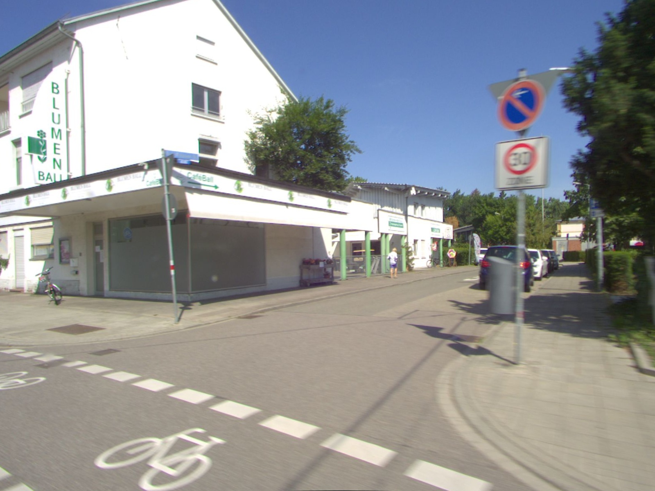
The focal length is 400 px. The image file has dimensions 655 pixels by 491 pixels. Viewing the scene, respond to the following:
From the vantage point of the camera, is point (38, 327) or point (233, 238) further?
point (233, 238)

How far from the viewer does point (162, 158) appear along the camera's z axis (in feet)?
31.5

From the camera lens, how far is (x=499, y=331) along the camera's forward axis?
22.7 ft

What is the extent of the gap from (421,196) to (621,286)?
30.7m

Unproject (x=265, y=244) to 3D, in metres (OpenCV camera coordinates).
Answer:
(-2.48, -0.05, 16.16)

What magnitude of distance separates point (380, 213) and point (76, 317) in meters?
21.7

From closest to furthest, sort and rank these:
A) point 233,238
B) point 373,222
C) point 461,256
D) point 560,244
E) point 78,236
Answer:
1. point 233,238
2. point 78,236
3. point 373,222
4. point 461,256
5. point 560,244

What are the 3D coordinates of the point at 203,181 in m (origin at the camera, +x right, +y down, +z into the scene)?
(-3.33, -1.65, 10.92)

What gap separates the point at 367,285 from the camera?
17.3 metres

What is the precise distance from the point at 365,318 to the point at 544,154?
15.7 feet

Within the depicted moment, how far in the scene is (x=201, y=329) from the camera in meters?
8.48

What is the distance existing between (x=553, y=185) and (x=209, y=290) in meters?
10.6

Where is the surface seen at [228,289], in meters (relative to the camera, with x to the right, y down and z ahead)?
(-3.53, 1.50, 14.43)

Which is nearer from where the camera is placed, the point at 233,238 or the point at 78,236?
the point at 233,238

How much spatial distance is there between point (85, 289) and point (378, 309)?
12297 mm

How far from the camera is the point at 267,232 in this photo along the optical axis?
16332 mm

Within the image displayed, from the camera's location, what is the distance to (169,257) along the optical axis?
12.9 m

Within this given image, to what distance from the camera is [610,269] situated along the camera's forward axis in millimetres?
5957

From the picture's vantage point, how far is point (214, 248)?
14.0m

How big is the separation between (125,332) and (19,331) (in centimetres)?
244

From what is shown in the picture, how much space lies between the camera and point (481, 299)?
1186 centimetres

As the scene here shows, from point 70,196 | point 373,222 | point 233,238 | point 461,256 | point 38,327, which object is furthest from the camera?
point 461,256
